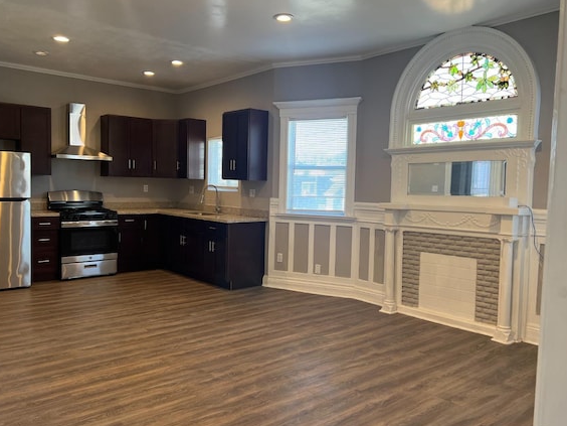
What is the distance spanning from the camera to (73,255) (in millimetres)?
5999

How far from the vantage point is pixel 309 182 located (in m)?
5.72

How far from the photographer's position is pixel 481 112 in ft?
14.1

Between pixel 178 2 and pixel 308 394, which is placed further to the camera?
pixel 178 2

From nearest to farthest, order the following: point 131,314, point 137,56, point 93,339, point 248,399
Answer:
point 248,399 < point 93,339 < point 131,314 < point 137,56

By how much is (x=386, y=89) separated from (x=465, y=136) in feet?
3.52

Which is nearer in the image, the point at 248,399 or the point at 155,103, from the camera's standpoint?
the point at 248,399

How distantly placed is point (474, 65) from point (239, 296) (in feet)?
11.3

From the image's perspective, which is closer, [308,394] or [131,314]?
[308,394]

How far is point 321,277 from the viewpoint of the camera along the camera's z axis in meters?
5.63

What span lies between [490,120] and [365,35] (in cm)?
145

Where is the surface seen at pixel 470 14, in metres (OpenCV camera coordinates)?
(1.64, -1.73, 4.01)

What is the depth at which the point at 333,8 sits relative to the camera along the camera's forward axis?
388cm

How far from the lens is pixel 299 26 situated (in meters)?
4.34

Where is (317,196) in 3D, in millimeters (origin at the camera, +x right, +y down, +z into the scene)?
(416, -200, 5680)

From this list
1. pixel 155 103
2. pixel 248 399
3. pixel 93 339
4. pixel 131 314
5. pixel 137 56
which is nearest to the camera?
pixel 248 399

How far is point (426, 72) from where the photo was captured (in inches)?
185

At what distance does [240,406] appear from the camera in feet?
8.98

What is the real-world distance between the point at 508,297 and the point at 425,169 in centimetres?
143

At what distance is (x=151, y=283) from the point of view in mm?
5935

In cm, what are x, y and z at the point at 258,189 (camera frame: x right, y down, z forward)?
(-33, -31, 605)

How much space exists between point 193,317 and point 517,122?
3.48 m

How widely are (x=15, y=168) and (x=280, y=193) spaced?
3.12 metres
